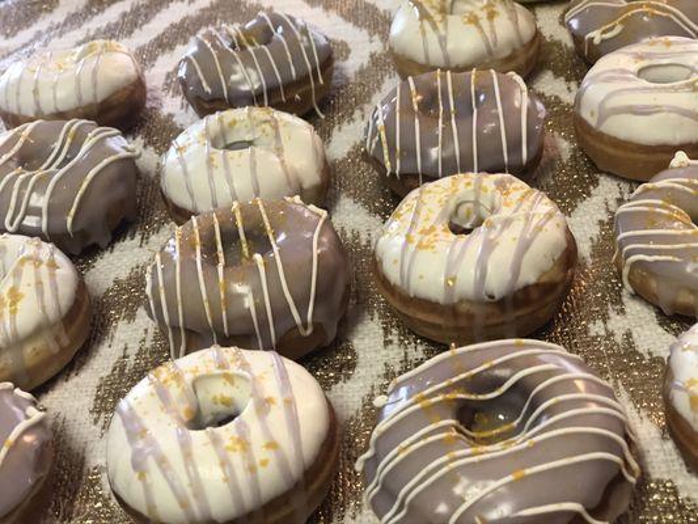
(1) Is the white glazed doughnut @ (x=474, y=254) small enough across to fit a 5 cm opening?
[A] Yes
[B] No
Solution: [B] No
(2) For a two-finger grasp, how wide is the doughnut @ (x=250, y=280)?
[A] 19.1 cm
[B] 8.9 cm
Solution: [B] 8.9 cm
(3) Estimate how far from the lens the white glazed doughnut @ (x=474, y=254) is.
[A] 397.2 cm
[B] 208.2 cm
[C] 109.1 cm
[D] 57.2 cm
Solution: [D] 57.2 cm
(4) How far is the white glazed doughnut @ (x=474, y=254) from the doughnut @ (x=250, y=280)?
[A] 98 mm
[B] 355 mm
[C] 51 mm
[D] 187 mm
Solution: [A] 98 mm
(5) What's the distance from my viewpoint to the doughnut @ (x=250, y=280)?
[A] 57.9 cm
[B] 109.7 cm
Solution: [A] 57.9 cm
